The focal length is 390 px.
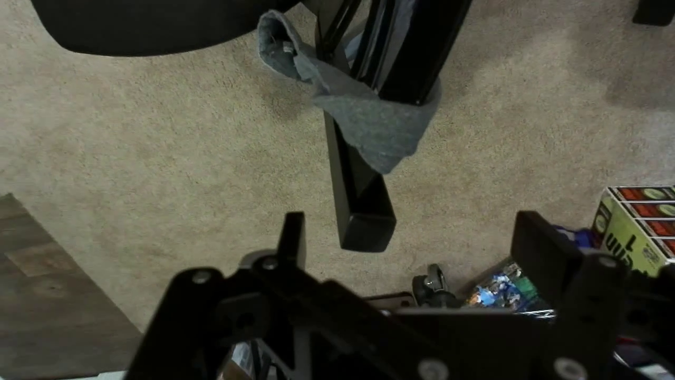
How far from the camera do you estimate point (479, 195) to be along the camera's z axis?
1230mm

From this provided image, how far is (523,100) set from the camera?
104.2 centimetres

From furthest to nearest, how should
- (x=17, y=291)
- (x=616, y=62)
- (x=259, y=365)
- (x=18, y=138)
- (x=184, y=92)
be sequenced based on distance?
(x=17, y=291) → (x=259, y=365) → (x=18, y=138) → (x=184, y=92) → (x=616, y=62)

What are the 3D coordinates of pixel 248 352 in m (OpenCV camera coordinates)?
(-0.408, 0.716, 1.716)

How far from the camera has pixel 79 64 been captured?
3.669 feet

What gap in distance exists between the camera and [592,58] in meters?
0.966

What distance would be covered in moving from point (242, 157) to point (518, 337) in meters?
1.214

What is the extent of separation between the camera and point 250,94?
1116mm

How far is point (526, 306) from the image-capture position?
4.591 ft

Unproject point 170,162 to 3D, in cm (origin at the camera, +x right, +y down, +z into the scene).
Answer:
(-56.3, -9.5, 128.5)

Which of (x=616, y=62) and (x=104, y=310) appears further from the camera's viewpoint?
(x=104, y=310)

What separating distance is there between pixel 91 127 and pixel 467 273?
137.6cm

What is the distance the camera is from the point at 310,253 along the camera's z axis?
4.773 feet

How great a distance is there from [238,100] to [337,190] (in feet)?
3.229

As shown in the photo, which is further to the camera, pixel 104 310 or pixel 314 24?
pixel 104 310

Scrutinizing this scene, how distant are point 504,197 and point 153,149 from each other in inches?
44.90

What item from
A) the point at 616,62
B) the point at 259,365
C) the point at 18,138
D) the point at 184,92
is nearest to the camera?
the point at 616,62

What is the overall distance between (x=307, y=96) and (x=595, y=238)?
1000 mm

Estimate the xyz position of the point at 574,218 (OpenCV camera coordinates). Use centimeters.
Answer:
(75.2, 8.9, 124.1)

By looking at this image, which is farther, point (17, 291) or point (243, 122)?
point (17, 291)

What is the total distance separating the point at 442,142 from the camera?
1.140 m

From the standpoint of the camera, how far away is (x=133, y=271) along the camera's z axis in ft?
5.339

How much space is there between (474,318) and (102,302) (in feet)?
6.903
